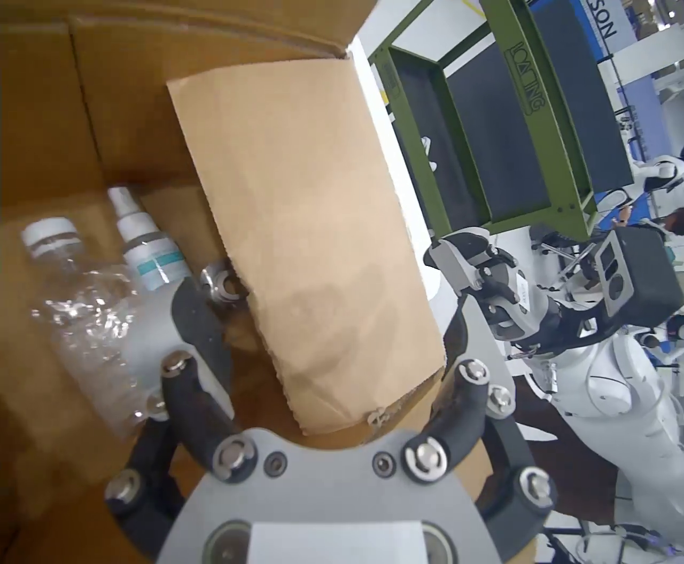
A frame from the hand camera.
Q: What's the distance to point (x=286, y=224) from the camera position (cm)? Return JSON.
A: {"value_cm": 14.2}
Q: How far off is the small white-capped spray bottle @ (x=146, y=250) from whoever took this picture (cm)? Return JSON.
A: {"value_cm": 18.4}
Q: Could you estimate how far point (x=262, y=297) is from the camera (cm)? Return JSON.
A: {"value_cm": 13.8}
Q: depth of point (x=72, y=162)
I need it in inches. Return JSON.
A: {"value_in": 6.0}
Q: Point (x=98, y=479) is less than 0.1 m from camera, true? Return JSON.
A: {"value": false}
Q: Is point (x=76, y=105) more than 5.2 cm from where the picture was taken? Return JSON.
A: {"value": true}
